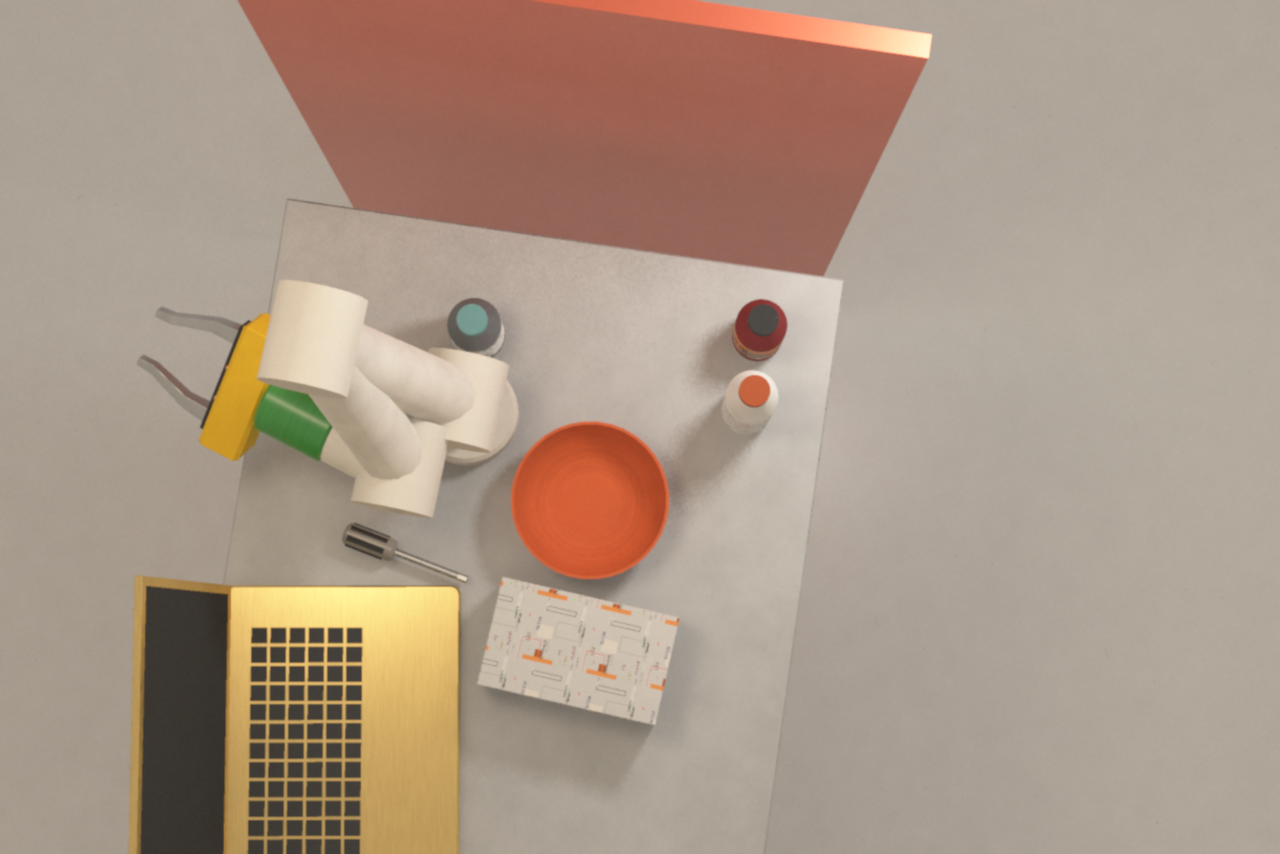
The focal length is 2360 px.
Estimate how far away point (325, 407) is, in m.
2.088
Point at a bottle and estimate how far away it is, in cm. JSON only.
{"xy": [476, 327], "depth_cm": 229.9}
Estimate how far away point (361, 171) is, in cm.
274.7
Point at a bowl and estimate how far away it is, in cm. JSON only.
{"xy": [590, 500], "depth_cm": 238.7}
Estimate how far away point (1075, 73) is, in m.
3.388
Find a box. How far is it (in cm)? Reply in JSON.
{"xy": [578, 651], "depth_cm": 230.8}
